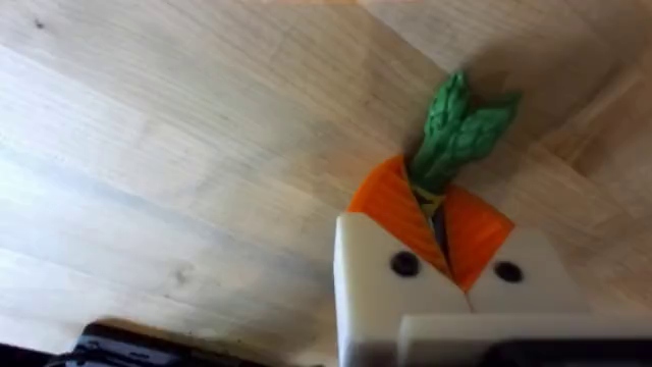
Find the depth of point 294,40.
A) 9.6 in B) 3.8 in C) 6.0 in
C)
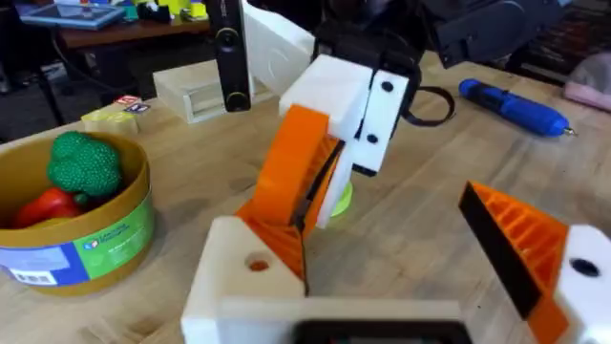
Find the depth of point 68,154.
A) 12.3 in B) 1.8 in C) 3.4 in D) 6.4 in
A)
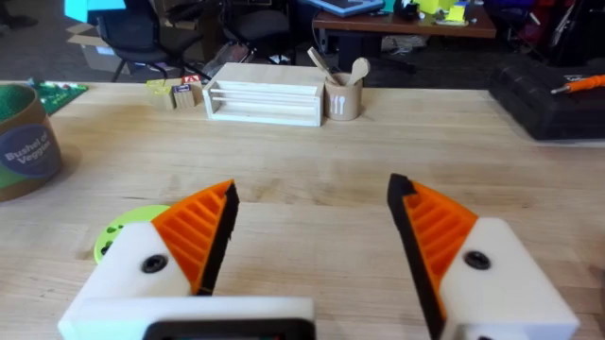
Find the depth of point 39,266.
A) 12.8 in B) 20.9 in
A)
